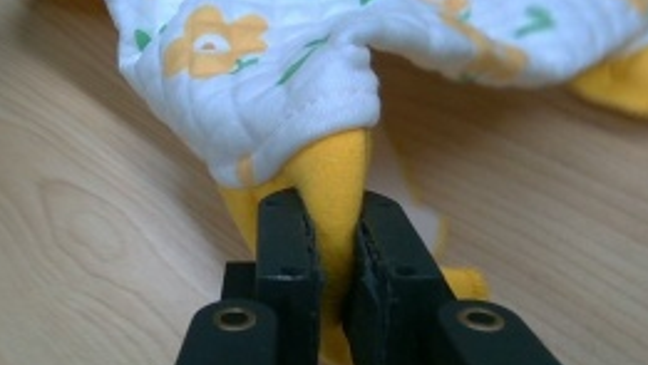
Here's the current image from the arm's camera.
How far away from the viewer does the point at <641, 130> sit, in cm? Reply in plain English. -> Maybe 20.0 cm.
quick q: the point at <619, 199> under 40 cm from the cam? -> Yes
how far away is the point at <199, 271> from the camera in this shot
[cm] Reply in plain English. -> That's 16.6 cm.
